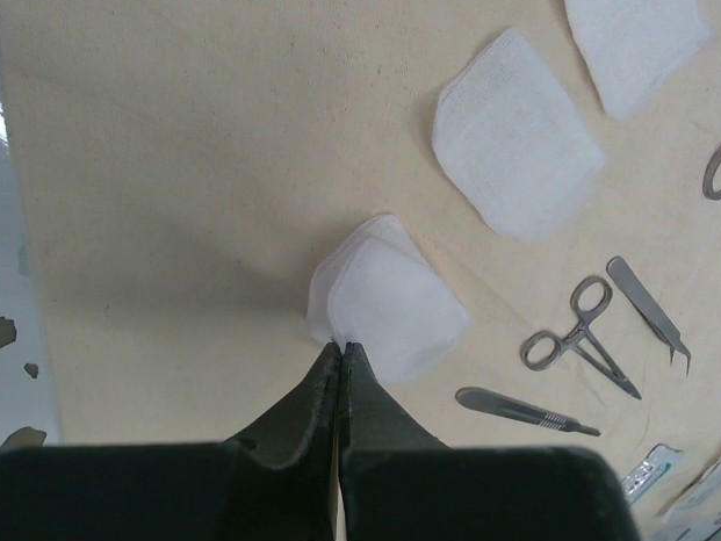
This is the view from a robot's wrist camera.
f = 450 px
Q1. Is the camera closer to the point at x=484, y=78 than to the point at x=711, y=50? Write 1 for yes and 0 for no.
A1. 1

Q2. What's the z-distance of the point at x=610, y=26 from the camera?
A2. 15.0 cm

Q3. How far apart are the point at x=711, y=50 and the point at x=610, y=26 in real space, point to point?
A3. 5.7 cm

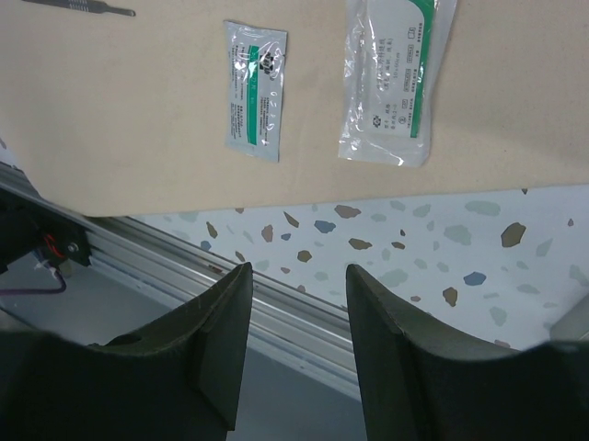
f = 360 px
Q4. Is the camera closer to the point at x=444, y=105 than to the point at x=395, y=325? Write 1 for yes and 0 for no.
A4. 0

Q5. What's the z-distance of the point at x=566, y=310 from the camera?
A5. 24.9 cm

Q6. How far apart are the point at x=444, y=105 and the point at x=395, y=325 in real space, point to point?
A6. 17.0 cm

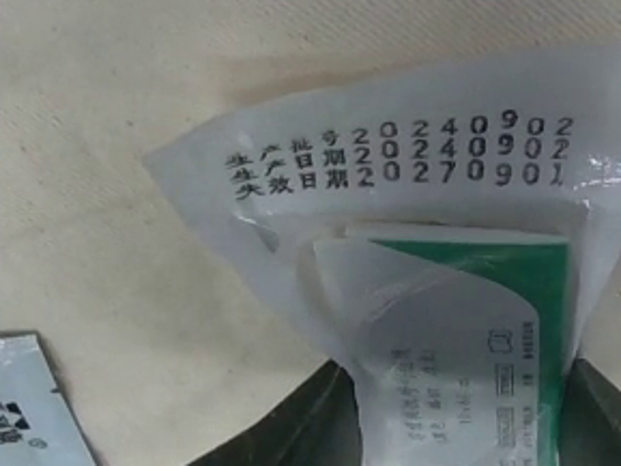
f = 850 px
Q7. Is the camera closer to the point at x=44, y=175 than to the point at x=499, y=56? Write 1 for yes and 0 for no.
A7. 0

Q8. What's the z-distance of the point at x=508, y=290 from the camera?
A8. 12.0 cm

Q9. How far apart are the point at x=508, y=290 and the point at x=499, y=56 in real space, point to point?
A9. 3.6 cm

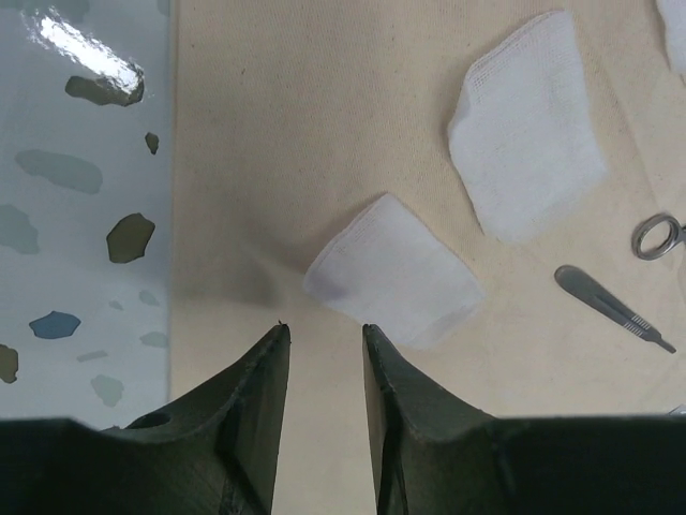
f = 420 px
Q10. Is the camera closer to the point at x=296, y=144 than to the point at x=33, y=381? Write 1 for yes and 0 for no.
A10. 1

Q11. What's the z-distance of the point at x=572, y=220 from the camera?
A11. 17.3 cm

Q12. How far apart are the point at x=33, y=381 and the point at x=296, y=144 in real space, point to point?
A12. 13.5 cm

